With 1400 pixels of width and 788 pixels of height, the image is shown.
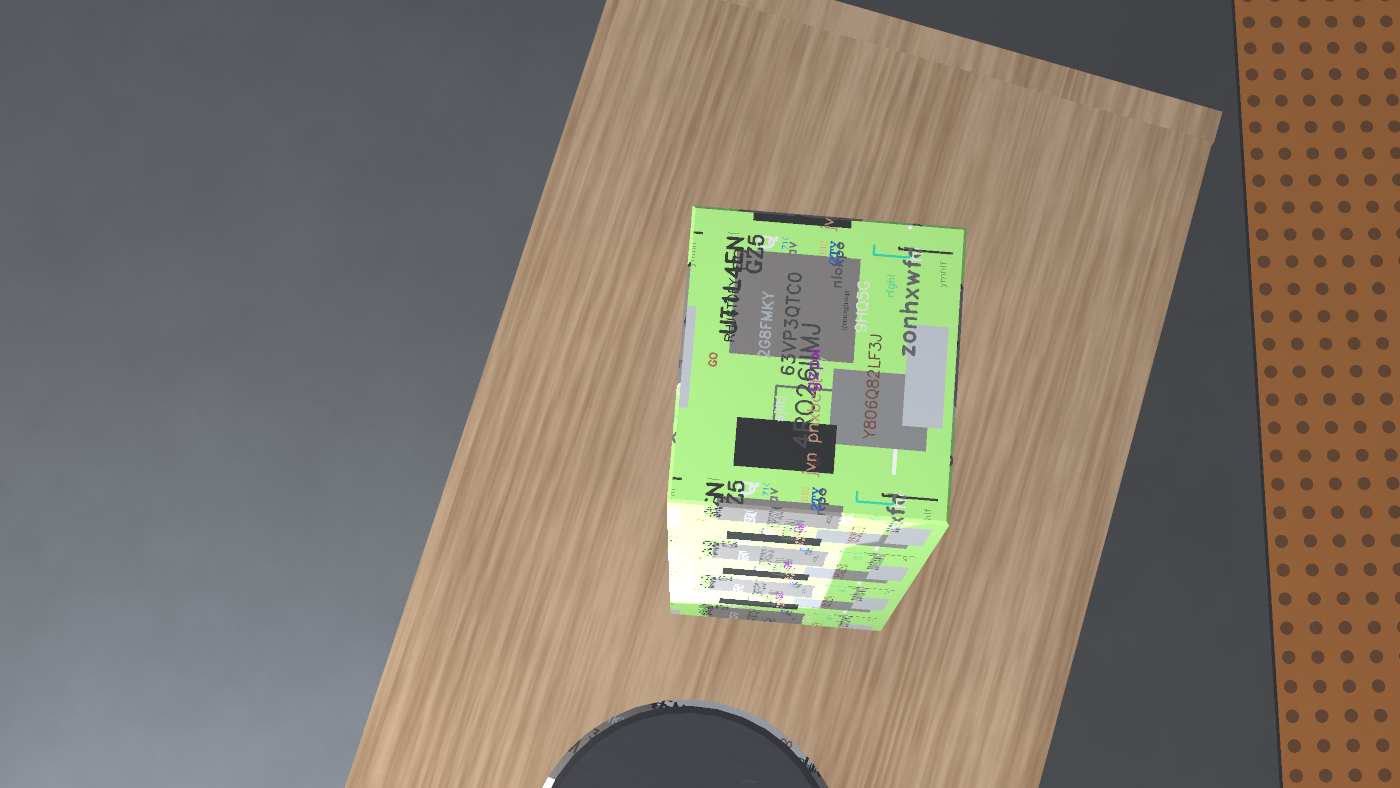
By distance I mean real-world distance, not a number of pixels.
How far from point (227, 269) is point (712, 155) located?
0.40 m

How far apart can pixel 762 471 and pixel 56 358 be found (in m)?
0.63

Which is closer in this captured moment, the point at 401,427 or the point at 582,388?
the point at 582,388

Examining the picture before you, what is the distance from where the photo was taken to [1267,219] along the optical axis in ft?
6.83

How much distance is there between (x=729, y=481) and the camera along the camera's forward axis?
0.56m

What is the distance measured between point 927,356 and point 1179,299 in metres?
0.57

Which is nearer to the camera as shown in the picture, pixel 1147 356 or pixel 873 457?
pixel 873 457

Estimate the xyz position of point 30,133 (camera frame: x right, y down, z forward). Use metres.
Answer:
(-0.313, -0.122, 1.130)

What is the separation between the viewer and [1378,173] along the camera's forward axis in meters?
2.09

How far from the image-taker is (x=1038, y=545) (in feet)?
2.50

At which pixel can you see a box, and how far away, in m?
[812, 415], 0.567 m

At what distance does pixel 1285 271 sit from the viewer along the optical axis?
2.07 m

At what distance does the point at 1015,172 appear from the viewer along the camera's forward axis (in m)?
0.79

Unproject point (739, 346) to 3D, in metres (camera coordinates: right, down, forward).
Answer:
(0.009, -0.011, 0.571)

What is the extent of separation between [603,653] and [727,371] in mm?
207

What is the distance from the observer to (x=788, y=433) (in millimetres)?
566

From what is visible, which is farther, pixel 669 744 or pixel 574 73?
pixel 574 73

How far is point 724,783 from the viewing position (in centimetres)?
61.7
